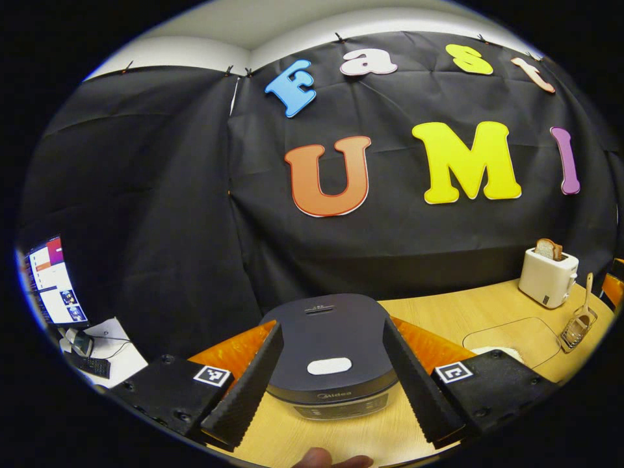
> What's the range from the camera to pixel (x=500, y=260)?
~459 mm
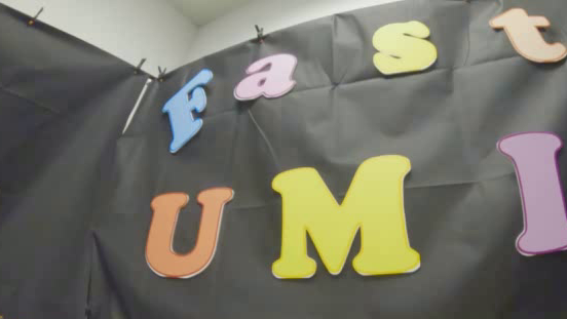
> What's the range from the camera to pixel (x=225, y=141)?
~1147 mm
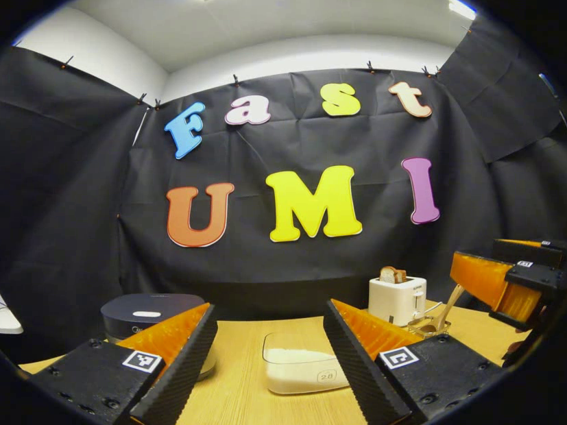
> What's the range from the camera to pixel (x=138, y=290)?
~780 mm
